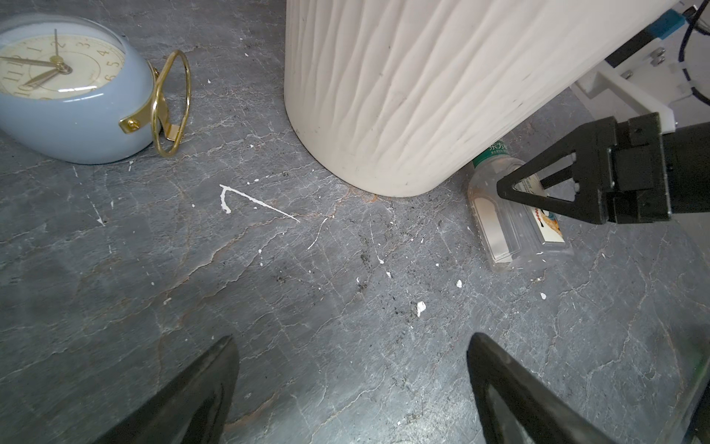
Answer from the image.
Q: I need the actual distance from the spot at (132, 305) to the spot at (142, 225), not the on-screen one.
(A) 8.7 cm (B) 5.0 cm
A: B
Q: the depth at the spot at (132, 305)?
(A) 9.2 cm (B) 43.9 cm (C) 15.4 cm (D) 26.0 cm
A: C
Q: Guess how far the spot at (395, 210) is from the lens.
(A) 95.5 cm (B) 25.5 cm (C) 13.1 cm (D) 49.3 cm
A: B
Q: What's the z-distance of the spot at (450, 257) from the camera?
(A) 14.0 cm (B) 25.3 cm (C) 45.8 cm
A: B
